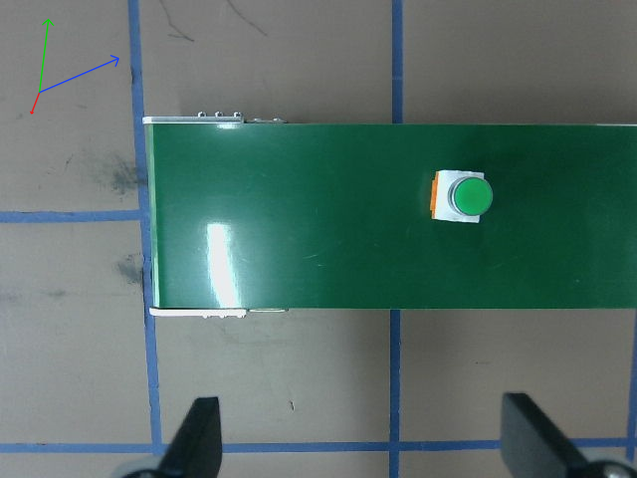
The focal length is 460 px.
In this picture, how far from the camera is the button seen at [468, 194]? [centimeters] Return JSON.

{"value_cm": 33}

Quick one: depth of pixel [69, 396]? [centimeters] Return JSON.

{"value_cm": 46}

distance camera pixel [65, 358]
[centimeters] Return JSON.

{"value_cm": 46}

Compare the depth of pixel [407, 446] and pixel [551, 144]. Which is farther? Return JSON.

{"value": "pixel [407, 446]"}

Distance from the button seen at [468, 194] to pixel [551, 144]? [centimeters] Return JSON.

{"value_cm": 9}

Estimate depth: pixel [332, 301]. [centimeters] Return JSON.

{"value_cm": 38}

